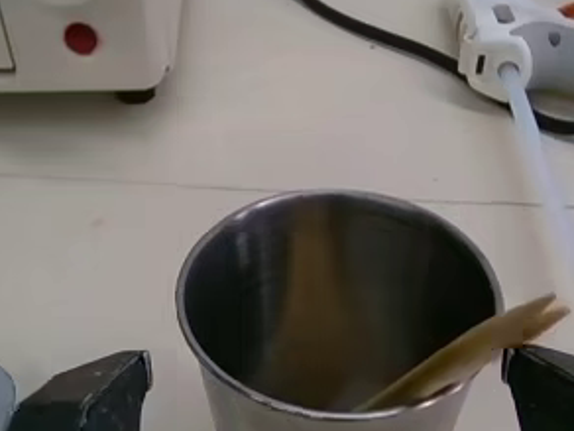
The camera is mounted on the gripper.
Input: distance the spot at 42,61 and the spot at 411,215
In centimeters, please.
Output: 19.7
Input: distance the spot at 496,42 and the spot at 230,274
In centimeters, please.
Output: 21.9
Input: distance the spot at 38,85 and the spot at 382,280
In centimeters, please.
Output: 19.5
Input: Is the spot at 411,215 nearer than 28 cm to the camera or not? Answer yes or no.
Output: yes
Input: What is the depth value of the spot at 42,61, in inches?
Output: 12.3
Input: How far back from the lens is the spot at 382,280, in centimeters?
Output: 18.0
